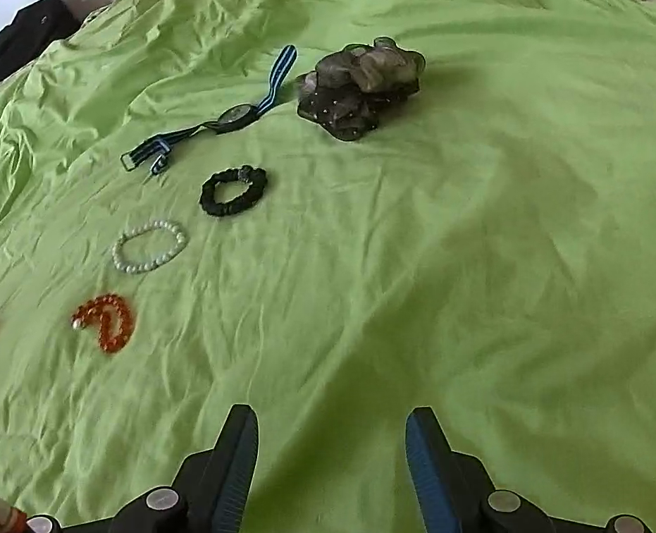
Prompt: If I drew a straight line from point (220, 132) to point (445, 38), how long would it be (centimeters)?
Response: 23.1 cm

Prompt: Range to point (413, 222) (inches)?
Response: 8.6 in

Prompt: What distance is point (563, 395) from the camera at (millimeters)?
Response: 133 mm

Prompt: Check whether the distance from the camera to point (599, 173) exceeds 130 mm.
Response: yes

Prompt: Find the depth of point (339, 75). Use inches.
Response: 10.0 in

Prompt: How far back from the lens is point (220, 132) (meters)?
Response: 0.408 m

